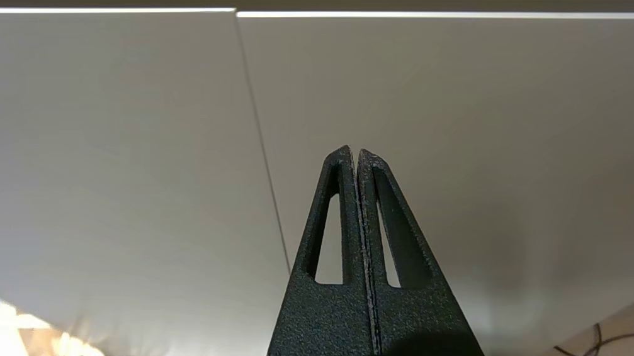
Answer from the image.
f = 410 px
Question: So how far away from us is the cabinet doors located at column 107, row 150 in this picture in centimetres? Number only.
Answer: 34.4

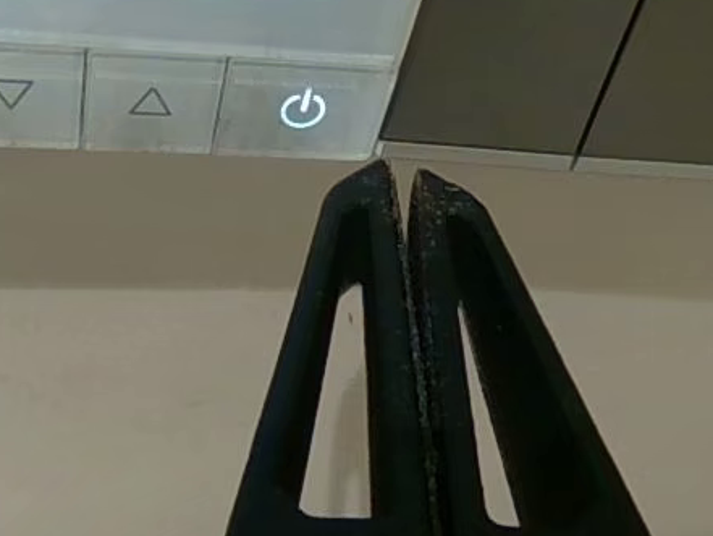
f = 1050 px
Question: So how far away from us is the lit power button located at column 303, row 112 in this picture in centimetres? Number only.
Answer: 13.1

